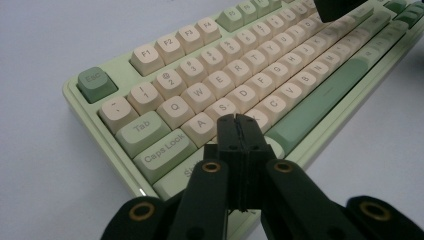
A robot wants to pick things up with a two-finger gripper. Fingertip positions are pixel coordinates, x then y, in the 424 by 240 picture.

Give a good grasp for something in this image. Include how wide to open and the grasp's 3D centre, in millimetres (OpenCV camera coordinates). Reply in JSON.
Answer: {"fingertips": [[67, 109], [121, 67]], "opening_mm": 43, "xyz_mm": [-74, -22, 138]}

